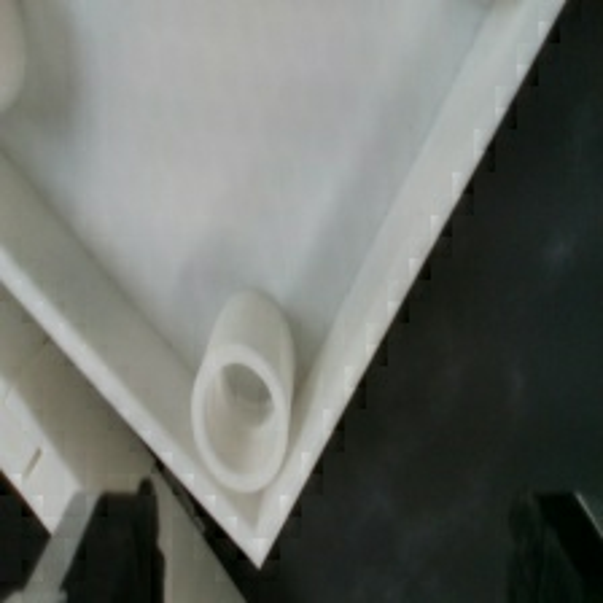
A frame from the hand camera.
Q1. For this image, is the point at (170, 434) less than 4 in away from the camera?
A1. no

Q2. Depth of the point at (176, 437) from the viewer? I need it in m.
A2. 0.150 m

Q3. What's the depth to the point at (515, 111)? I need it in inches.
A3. 5.4 in

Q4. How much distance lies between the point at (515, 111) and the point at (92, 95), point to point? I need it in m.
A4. 0.142 m

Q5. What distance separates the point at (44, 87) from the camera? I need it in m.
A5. 0.149 m

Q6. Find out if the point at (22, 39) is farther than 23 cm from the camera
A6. no

